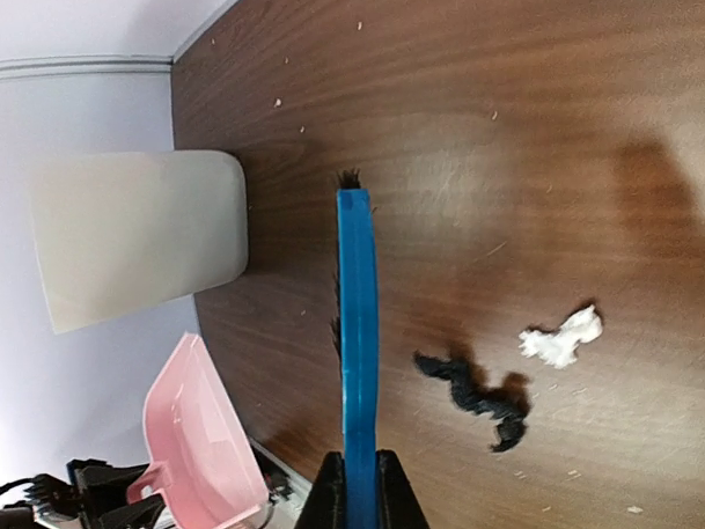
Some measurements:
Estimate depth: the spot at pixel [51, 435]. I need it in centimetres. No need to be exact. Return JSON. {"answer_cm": 56}
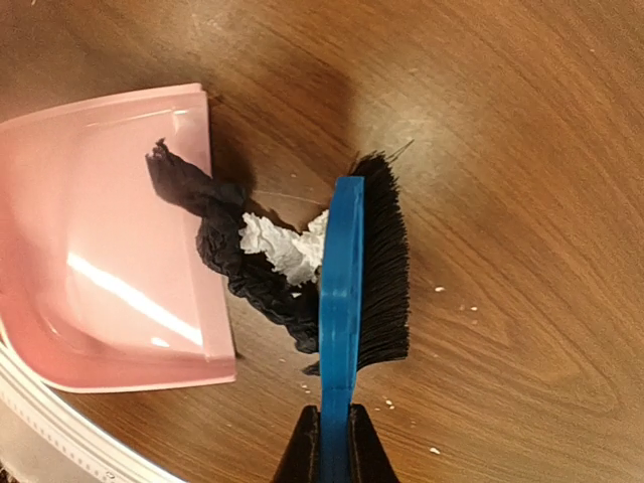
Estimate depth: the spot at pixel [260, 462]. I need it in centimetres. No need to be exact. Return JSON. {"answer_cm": 21}
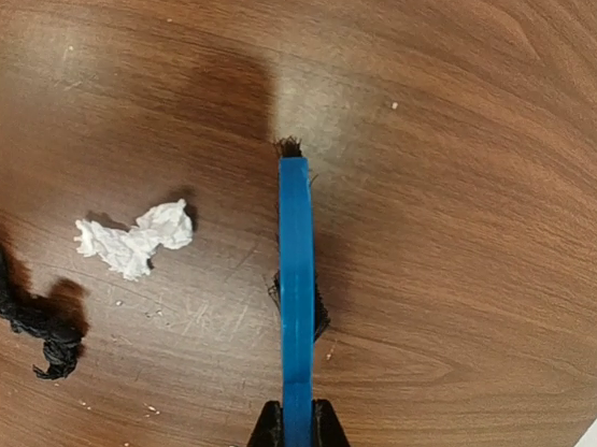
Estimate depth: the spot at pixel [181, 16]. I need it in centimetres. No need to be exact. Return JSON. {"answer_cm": 13}
